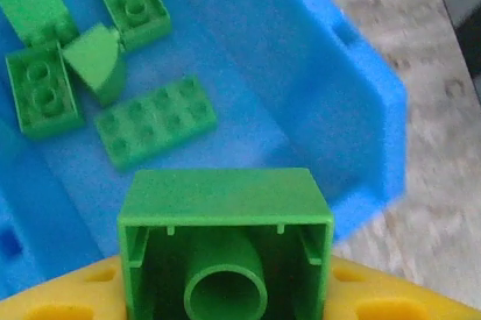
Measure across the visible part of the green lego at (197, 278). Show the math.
Physical span ≈ 3.2 cm
Edges: (124, 278), (327, 278)
Span in the image = 327 - 124 = 203 px
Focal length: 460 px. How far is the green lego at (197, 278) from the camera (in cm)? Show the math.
Depth = focal length · physical span / span in the image = 460 · 3.2 / 203 = 7.3 cm
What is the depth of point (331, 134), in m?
0.224
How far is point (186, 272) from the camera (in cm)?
7.7
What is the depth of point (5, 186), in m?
0.161
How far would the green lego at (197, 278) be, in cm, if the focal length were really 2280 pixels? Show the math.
Depth = focal length · physical span / span in the image = 2280 · 3.2 / 203 = 35.9 cm
